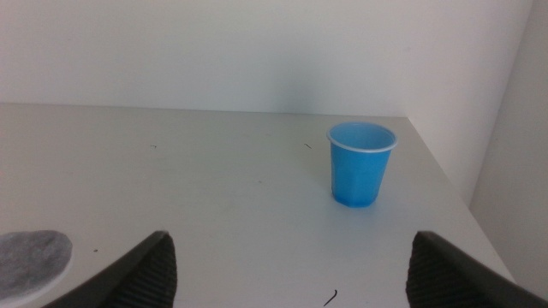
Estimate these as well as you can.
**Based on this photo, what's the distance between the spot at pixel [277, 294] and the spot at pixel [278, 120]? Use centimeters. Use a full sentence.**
The Euclidean distance from the spot at pixel [277, 294] to the spot at pixel [278, 120] measures 35 cm.

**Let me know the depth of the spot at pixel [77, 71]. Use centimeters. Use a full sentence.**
Looking through the camera, the spot at pixel [77, 71] is about 62 cm away.

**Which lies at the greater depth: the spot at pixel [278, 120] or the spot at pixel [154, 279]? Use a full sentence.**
As for the spot at pixel [278, 120] and the spot at pixel [154, 279], the farther away is the spot at pixel [278, 120].

